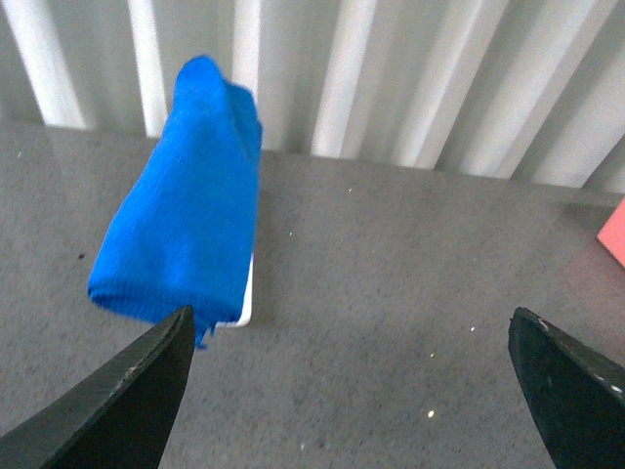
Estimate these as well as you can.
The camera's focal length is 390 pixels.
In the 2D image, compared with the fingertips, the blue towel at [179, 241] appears higher.
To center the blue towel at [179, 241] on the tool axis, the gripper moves 4.2 inches to the left and 3.0 inches down.
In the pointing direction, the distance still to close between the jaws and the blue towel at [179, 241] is 6.7 inches.
